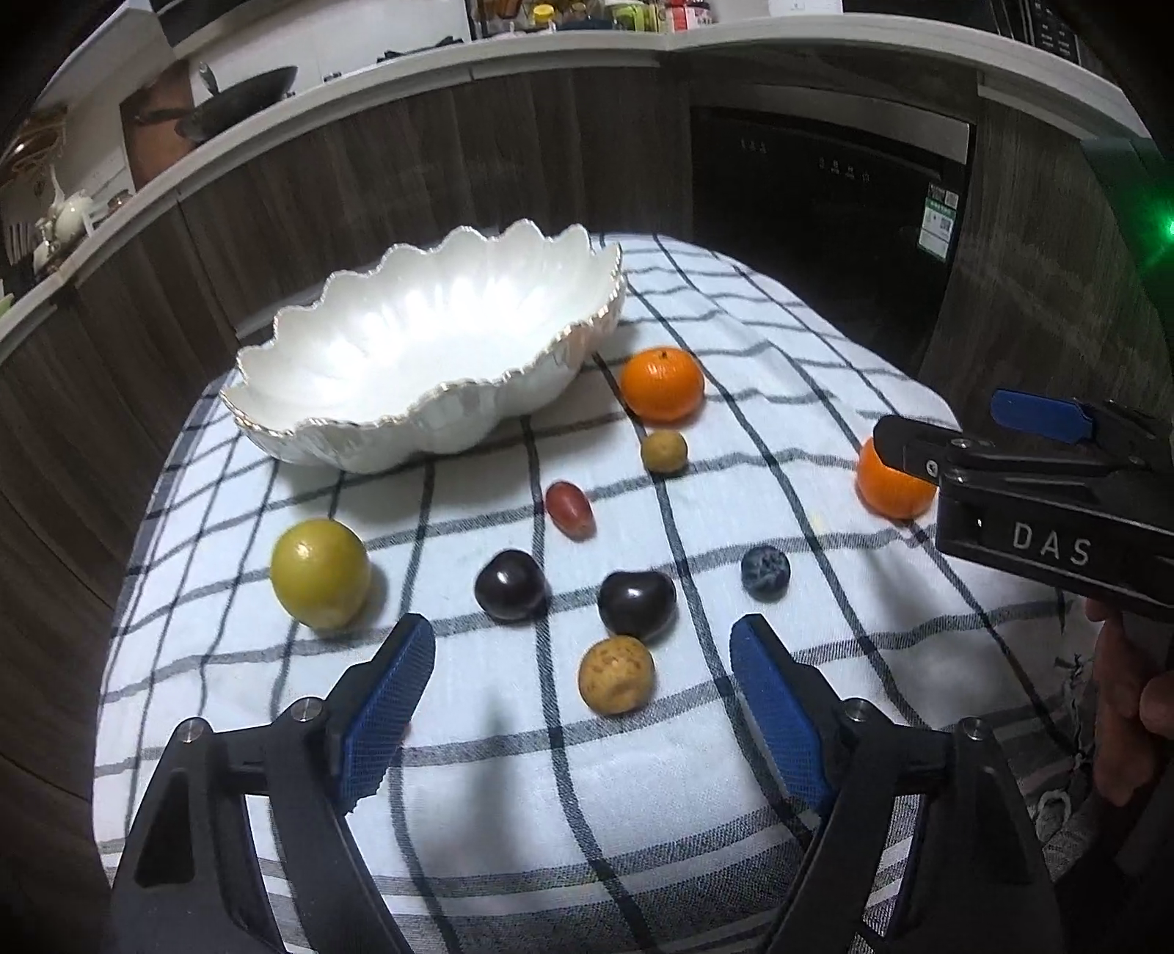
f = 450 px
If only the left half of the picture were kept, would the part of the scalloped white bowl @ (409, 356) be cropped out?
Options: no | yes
no
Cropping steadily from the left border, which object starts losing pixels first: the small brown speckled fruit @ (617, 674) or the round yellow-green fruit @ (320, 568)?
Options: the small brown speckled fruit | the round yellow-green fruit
the round yellow-green fruit
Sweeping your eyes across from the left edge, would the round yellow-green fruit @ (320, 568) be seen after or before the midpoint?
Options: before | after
before
